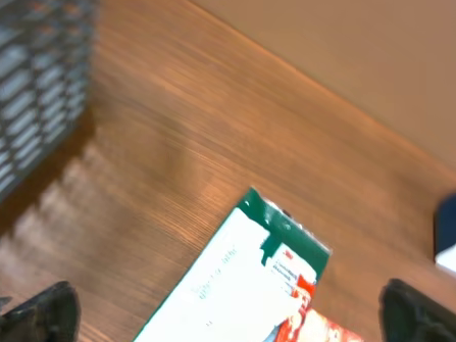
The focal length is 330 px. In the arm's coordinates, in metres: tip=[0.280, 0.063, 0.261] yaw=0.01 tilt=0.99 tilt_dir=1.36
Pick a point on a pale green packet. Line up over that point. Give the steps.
Pale green packet: pixel (258, 227)
Going straight down, the gripper lands at: (143, 340)
Gap right in the picture ≈ 0.122 m
Gap up in the picture ≈ 0.130 m
Picture right, in the arm's axes = (cos(yaw), sin(yaw)) = (cos(0.01), sin(0.01)) = (1.000, 0.010)
Picture up, in the arm's axes = (-sin(yaw), cos(yaw)) = (-0.010, 1.000)
Move = gap right × picture right + gap up × picture up = 0.122 × (1.000, 0.010) + 0.130 × (-0.010, 1.000) = (0.121, 0.131) m
Goal = tip + move = (0.280, 0.063) + (0.121, 0.131) = (0.401, 0.194) m
Distance to move = √(0.121² + 0.131²) = 0.178 m
Lined up before moving (within 0.02 m)? 0.178 ≥ 0.02, so no
